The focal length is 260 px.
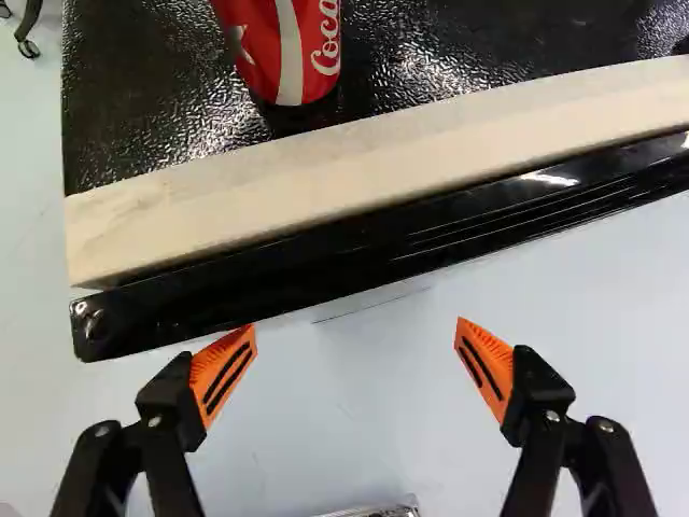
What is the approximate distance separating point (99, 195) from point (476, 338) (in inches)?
8.48

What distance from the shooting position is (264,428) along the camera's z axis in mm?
826

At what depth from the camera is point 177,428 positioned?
103 mm

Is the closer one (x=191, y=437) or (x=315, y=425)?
(x=191, y=437)

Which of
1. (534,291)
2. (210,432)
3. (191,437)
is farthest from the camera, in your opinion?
(534,291)

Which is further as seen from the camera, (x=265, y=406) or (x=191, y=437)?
(x=265, y=406)

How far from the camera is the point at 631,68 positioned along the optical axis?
159 mm

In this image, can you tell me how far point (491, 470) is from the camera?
2.719 feet

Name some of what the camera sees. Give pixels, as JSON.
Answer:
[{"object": "red drink can", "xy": [311, 70]}, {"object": "cream strip", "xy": [355, 167]}]

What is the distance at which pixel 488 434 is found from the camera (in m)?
0.850

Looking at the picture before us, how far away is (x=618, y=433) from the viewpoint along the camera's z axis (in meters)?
0.094

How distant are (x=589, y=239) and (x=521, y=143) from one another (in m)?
1.201

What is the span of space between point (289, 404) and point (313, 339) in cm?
22.0

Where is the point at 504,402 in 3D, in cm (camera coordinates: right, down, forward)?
(7.1, 6.3, 12.1)

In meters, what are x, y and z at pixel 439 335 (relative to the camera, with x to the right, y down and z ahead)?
(0.301, 0.233, 0.907)

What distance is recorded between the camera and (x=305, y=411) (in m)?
0.840

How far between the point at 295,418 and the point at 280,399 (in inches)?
3.11

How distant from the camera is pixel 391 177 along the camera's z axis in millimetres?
135
